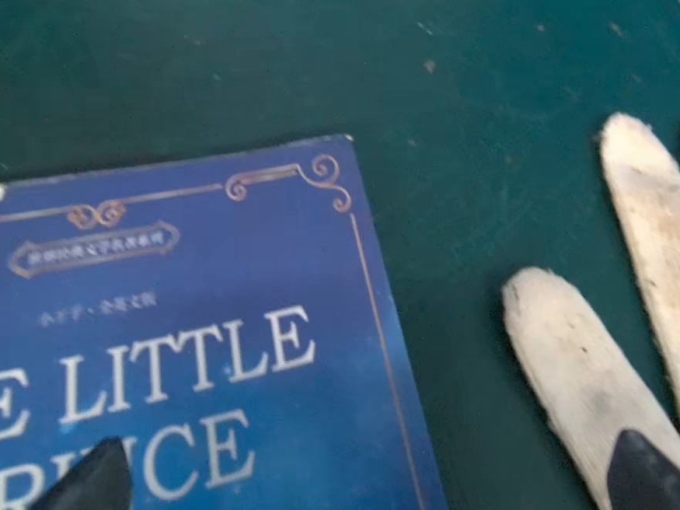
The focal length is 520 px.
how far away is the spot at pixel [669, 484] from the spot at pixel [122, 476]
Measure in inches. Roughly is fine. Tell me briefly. The distance from the spot at pixel [122, 476] to the spot at pixel [669, 484] is 3 in.
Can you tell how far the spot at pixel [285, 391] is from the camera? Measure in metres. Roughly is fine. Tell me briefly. From the lens, the spot at pixel [285, 391] is about 0.14 m away.
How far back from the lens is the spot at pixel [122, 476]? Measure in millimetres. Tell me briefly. The spot at pixel [122, 476] is at a depth of 96 mm.
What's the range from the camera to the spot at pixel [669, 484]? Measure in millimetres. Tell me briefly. The z-distance from the camera to the spot at pixel [669, 484] is 80 mm.
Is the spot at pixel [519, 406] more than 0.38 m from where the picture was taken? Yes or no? No
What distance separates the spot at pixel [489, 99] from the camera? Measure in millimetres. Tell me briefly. The spot at pixel [489, 99] has a depth from the camera of 205 mm.
